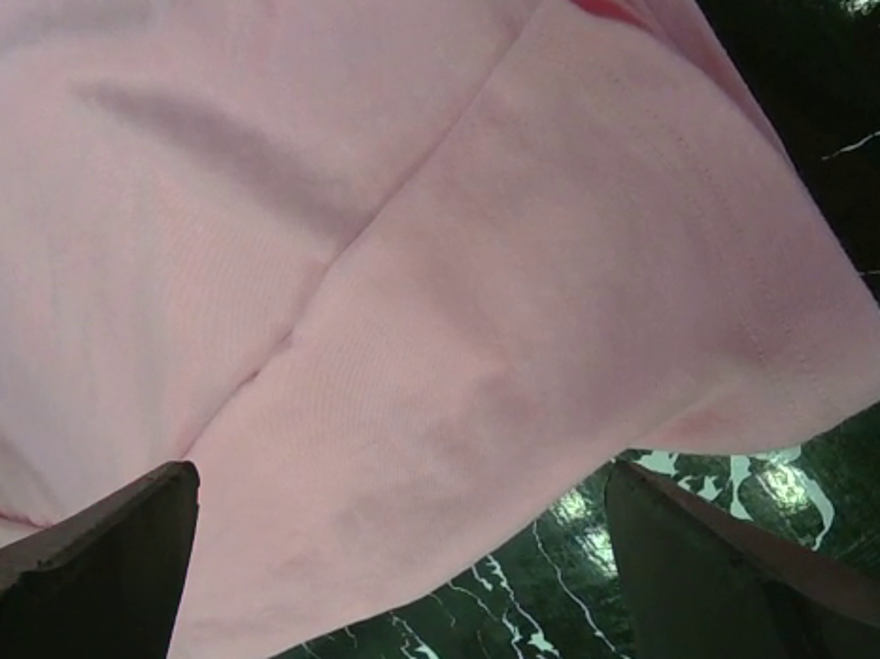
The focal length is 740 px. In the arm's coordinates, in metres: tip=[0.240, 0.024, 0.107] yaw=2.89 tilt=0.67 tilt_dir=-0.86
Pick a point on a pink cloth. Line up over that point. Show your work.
Pink cloth: pixel (344, 216)
Going straight down, the gripper lands at: (557, 331)
Offset right in the image ~ -0.079 m
Offset up in the image ~ 0.019 m
Image right, in the arm's axes = (cos(yaw), sin(yaw)) = (cos(2.89), sin(2.89)) = (-0.969, 0.249)
Image up, in the arm's axes = (-sin(yaw), cos(yaw)) = (-0.249, -0.969)
Move = offset right * image right + offset up * image up = -0.079 * (-0.969, 0.249) + 0.019 * (-0.249, -0.969) = (0.072, -0.038) m
Goal = tip + move = (0.240, 0.024) + (0.072, -0.038) = (0.312, -0.014) m
Length of the move = sqrt(0.072**2 + (-0.038)**2) = 0.081 m
Lined up already (within 0.02 m)? 0.081 >= 0.02, so no
